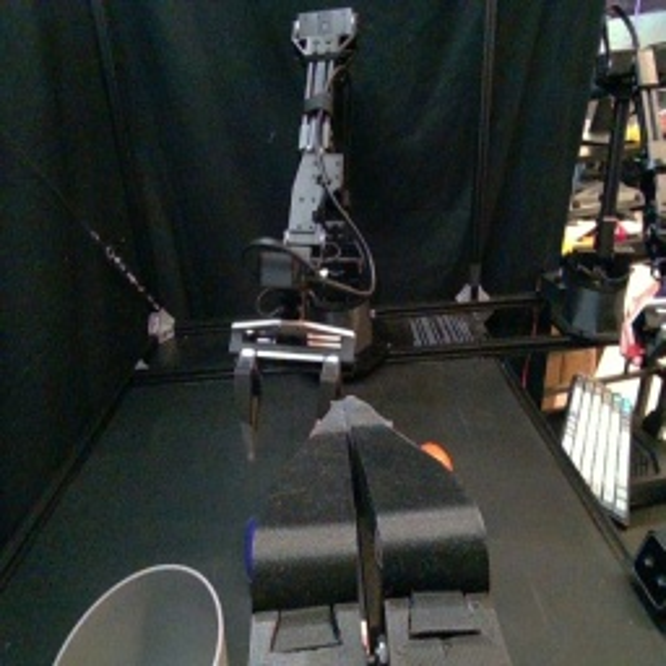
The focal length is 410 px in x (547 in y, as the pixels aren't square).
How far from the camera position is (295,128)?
931mm
